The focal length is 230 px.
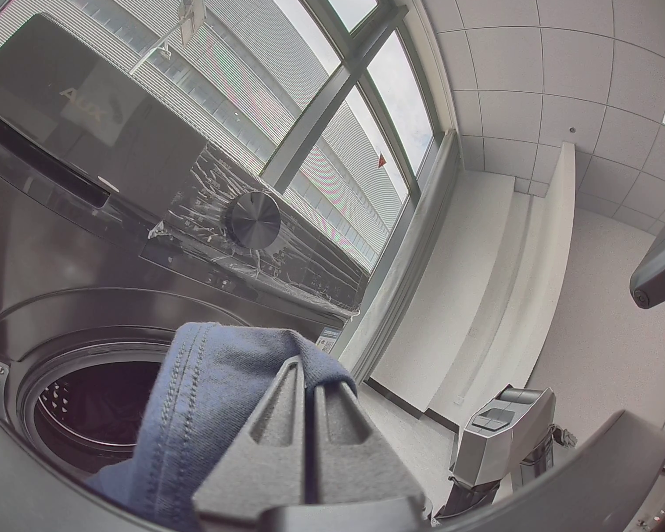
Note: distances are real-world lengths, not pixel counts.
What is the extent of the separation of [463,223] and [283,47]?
2.530m

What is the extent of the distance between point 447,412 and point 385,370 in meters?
0.875

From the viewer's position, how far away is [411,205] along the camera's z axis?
7.409ft

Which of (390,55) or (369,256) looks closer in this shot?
(390,55)

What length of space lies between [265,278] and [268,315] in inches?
2.30

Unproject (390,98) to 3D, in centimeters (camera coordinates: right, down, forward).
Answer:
(48.6, -128.4, 149.0)

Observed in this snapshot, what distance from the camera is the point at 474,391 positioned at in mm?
2143

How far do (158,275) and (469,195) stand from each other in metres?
3.142

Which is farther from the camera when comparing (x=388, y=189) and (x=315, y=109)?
(x=388, y=189)

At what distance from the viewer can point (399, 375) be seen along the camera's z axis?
2360 millimetres

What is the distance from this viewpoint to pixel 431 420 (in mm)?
2200

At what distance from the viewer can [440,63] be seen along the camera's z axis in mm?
1413

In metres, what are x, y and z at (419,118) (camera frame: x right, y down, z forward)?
(0.913, -1.439, 1.939)

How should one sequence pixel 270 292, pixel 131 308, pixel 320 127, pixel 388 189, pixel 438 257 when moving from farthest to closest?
pixel 438 257 → pixel 388 189 → pixel 320 127 → pixel 270 292 → pixel 131 308

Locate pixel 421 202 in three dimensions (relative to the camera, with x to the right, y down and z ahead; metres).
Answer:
(0.888, -0.609, 2.138)

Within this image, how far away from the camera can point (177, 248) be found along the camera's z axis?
0.570ft

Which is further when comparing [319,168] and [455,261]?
[455,261]

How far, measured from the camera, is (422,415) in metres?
2.153

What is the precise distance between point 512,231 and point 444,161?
1232mm

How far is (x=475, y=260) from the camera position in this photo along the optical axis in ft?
7.711

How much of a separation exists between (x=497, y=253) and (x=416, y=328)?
4.011 ft

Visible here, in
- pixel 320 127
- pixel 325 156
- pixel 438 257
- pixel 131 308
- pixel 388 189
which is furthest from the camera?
pixel 438 257

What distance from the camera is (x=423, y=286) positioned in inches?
99.11
